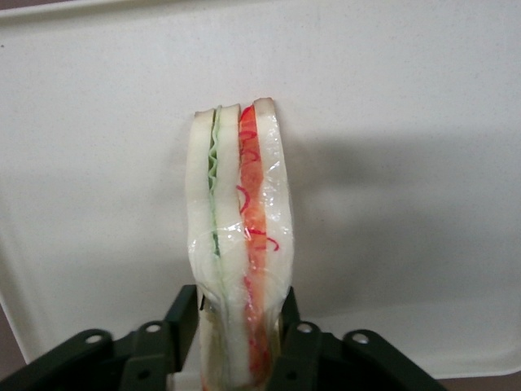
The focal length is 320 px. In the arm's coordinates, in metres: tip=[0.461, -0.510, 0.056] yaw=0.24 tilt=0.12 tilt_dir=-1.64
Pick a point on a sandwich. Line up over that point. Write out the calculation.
Sandwich: pixel (241, 237)
Spot straight below the gripper: (239, 300)
Error right in the image ≈ 0.004 m
Error up in the image ≈ 0.042 m
Image right, in the arm's axes = (cos(yaw), sin(yaw)) = (cos(0.24), sin(0.24)) = (0.971, 0.238)
Image up, in the arm's axes = (-sin(yaw), cos(yaw)) = (-0.238, 0.971)
Move = error right × image right + error up × image up = 0.004 × (0.971, 0.238) + 0.042 × (-0.238, 0.971) = (-0.006, 0.042) m
New position = tip + move = (0.461, -0.510) + (-0.006, 0.042) = (0.455, -0.468) m
Length of the move = √((-0.006)² + 0.042²) = 0.042 m
Lined up before moving (within 0.02 m)? 0.042 ≥ 0.02, so no
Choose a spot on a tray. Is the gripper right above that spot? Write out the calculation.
Tray: pixel (407, 123)
Spot straight below the gripper: (239, 300)
Error right in the image ≈ 0.097 m
Error up in the image ≈ 0.086 m
Image right, in the arm's axes = (cos(yaw), sin(yaw)) = (cos(0.24), sin(0.24)) = (0.971, 0.238)
Image up, in the arm's axes = (-sin(yaw), cos(yaw)) = (-0.238, 0.971)
Move = error right × image right + error up × image up = 0.097 × (0.971, 0.238) + 0.086 × (-0.238, 0.971) = (0.074, 0.107) m
New position = tip + move = (0.461, -0.510) + (0.074, 0.107) = (0.535, -0.403) m
Length of the move = √(0.074² + 0.107²) = 0.130 m
Lined up (within 0.02 m)? 0.130 ≥ 0.02, so no
